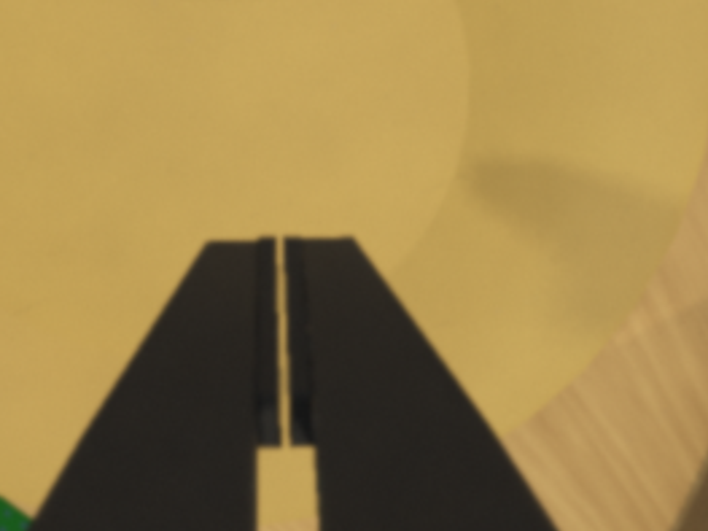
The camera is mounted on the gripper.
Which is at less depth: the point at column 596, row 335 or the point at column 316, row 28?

the point at column 316, row 28

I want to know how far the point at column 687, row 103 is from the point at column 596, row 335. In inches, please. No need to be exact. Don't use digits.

two inches

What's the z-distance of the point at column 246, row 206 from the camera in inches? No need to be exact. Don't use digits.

seven inches

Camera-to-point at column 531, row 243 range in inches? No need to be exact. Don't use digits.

seven inches

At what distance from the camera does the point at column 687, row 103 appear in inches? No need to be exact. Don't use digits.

six inches

